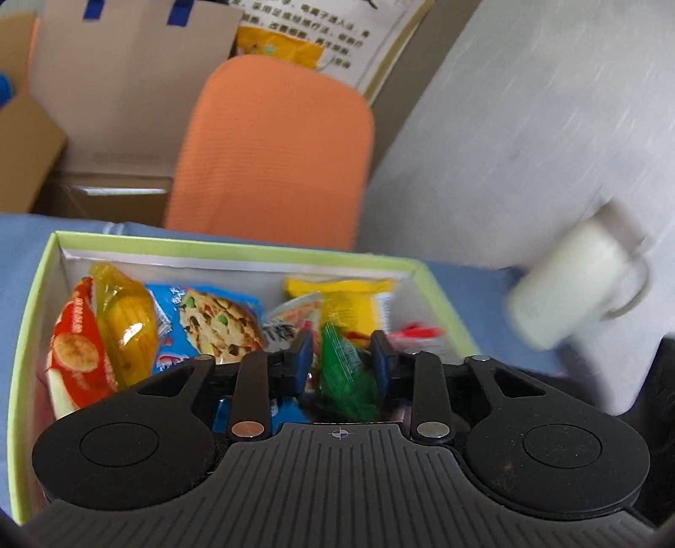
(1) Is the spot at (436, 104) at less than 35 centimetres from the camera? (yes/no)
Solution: no
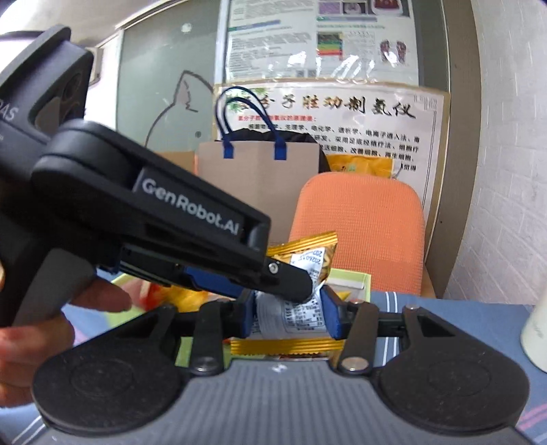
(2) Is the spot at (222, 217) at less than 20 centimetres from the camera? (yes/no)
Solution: yes
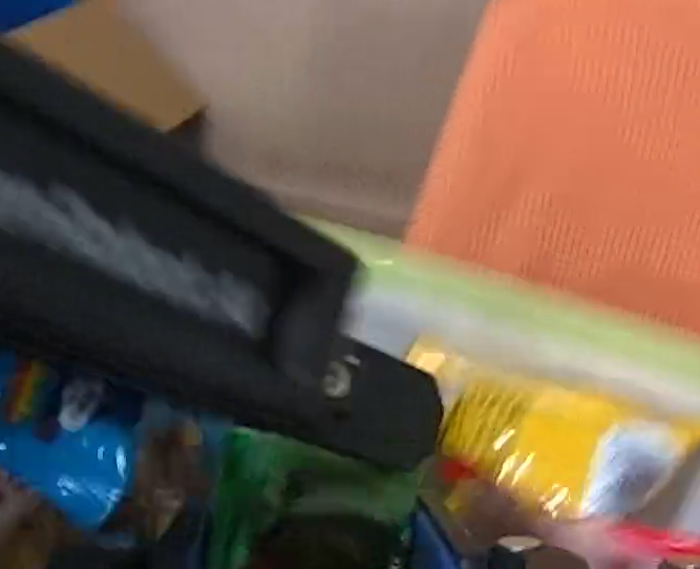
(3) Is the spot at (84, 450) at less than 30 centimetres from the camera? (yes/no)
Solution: yes
